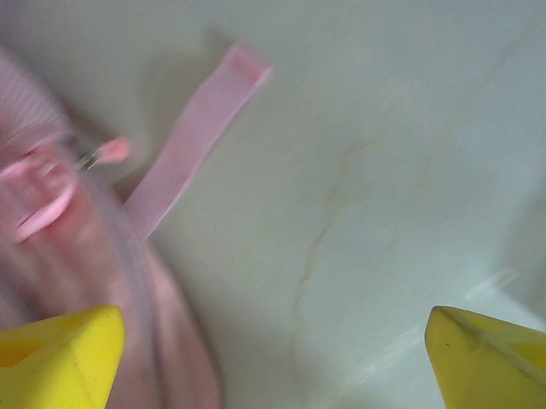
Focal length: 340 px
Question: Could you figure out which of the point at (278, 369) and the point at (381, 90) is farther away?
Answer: point at (278, 369)

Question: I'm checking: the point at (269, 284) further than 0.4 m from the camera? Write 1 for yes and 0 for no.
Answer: 0

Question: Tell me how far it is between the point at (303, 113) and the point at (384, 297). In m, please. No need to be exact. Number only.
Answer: 0.12

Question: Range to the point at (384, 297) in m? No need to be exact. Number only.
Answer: 0.20

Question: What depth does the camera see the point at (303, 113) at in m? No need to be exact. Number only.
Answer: 0.19

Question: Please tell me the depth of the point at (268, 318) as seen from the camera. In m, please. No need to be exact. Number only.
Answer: 0.21

